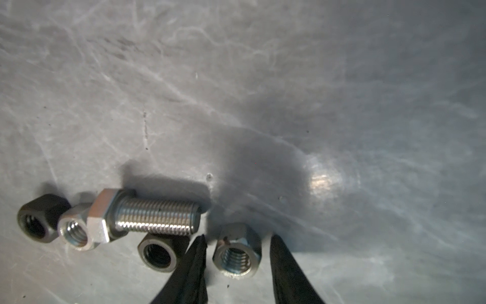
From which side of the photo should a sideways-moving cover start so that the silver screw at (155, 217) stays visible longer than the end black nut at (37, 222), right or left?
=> Left
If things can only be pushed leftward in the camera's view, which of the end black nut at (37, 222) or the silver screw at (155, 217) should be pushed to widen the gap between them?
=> The end black nut
